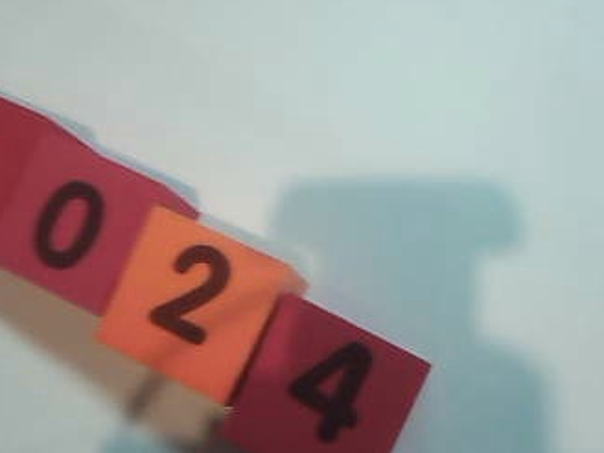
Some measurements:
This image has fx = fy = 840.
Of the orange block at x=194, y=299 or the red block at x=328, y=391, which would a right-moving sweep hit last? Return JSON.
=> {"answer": "the red block"}
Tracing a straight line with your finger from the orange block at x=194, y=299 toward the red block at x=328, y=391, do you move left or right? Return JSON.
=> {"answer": "right"}
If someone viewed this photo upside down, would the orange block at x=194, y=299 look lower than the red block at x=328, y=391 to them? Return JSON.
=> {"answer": "yes"}
